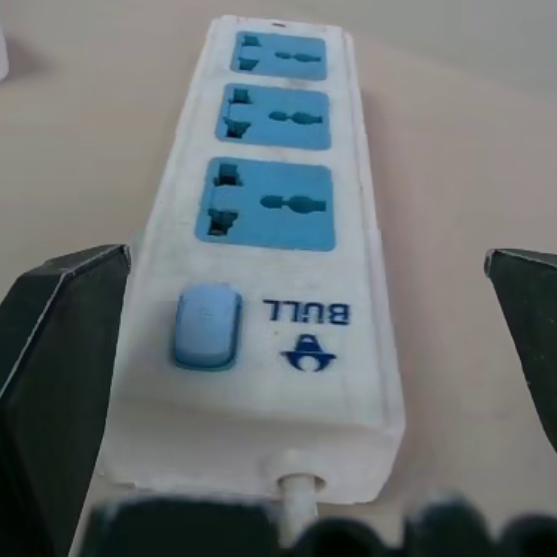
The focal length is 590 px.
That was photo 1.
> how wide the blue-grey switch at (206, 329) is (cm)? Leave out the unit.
1.2
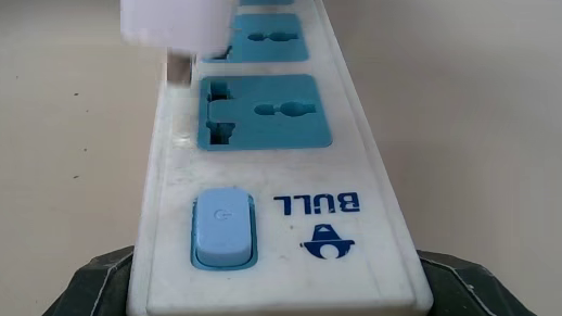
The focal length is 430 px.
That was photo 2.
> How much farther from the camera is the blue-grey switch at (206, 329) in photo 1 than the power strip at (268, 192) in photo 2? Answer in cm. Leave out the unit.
2.4
